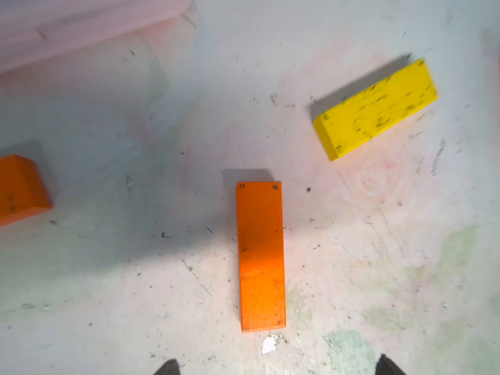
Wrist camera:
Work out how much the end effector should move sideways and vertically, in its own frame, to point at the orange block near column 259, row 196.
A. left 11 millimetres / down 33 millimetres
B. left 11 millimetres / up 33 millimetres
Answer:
B. left 11 millimetres / up 33 millimetres
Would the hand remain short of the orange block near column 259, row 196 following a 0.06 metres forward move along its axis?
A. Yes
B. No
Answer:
A. Yes
